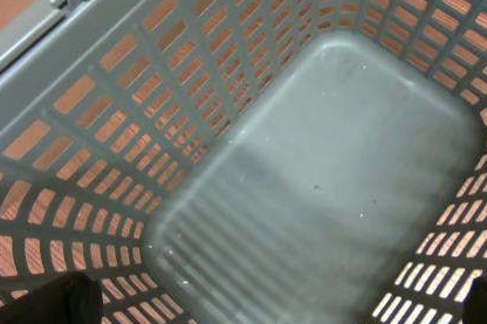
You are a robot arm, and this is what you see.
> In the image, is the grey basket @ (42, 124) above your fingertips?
yes
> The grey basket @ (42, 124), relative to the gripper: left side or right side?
left
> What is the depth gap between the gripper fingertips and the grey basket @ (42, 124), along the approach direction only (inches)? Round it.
4
